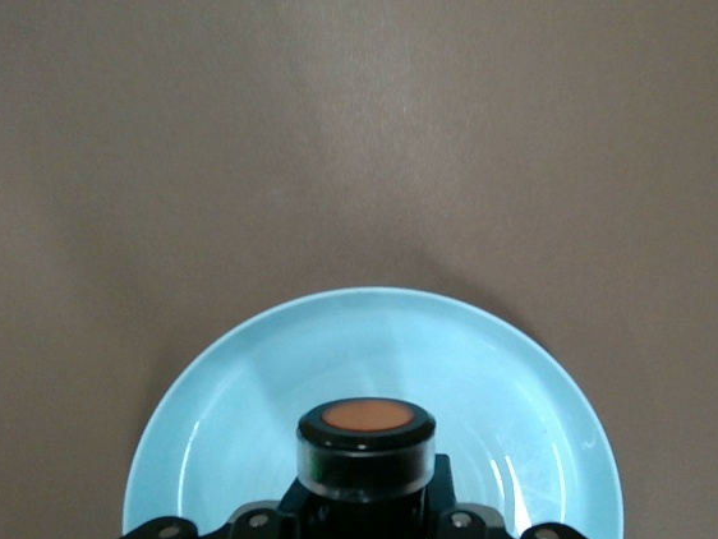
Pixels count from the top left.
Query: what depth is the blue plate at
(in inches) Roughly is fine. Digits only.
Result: 7
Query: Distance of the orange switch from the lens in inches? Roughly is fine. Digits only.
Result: 4
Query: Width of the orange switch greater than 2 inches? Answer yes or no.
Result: No
